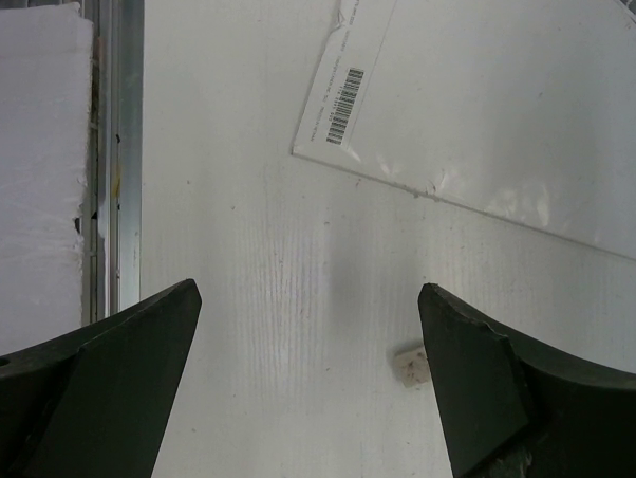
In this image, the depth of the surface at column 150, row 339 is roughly 0.111 metres.
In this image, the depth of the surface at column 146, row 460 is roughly 0.109 metres.
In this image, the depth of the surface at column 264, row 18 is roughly 0.291 metres.
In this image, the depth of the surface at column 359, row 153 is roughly 0.271 metres.
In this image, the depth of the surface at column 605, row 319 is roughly 0.242 metres.
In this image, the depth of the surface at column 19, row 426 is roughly 0.064 metres.
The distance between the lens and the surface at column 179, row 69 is 0.299 metres.
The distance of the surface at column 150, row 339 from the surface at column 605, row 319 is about 0.256 metres.
